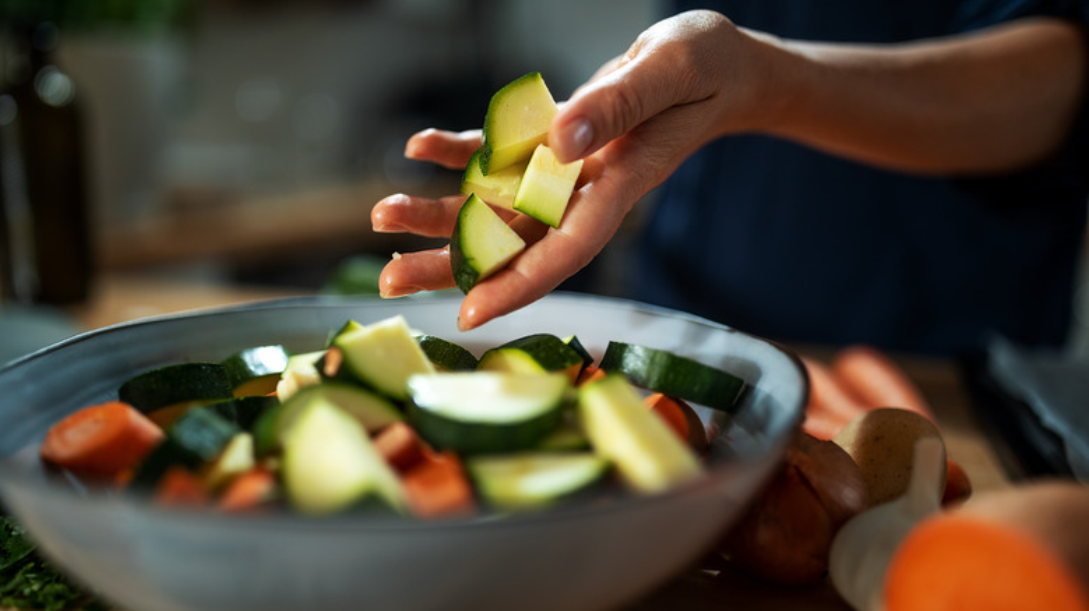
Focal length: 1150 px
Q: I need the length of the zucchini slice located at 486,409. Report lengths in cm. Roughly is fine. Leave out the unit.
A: 5
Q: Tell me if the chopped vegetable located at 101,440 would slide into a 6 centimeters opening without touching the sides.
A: yep
